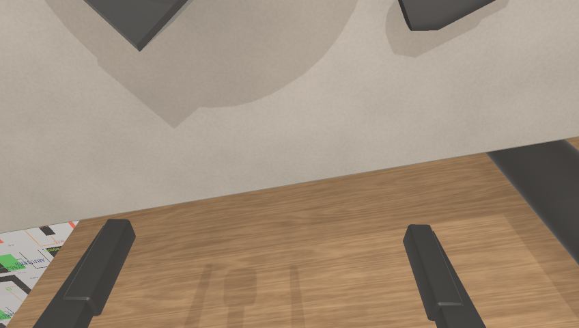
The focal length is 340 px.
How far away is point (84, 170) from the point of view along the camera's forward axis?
0.126 metres

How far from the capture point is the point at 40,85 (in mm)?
106

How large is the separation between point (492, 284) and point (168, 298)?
1.547 ft

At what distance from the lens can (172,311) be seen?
0.515 m

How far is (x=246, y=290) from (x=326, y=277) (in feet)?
0.403

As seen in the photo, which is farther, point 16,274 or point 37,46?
point 16,274

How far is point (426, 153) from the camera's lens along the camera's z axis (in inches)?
4.76

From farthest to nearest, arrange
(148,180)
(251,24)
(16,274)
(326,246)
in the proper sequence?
(16,274) → (326,246) → (148,180) → (251,24)

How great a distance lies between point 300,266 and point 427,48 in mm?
474

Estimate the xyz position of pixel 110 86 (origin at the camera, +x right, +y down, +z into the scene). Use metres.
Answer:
(-0.056, -0.024, 0.106)

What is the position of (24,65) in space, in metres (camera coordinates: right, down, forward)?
(-0.080, -0.030, 0.102)

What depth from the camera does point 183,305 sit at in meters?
0.519

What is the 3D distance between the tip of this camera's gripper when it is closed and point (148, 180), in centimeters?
5.4

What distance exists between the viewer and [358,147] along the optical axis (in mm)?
119

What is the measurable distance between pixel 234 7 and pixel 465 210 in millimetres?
558

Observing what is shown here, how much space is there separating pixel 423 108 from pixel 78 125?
11.5cm

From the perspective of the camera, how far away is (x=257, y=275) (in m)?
0.533

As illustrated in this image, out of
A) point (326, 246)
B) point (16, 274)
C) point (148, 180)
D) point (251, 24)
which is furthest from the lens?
point (16, 274)

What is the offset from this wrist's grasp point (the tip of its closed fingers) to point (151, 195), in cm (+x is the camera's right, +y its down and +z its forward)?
(-4.8, -0.9, 2.6)

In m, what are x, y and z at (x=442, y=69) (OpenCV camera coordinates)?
(0.046, -0.029, 0.103)

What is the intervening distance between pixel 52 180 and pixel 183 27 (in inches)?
3.23

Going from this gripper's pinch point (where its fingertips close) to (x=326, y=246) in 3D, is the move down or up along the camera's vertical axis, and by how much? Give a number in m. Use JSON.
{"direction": "down", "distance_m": 0.113}

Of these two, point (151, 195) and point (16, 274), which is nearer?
point (151, 195)

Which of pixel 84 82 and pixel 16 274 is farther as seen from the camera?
pixel 16 274

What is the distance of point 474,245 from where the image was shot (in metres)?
0.493

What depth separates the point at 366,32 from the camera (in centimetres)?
9.6
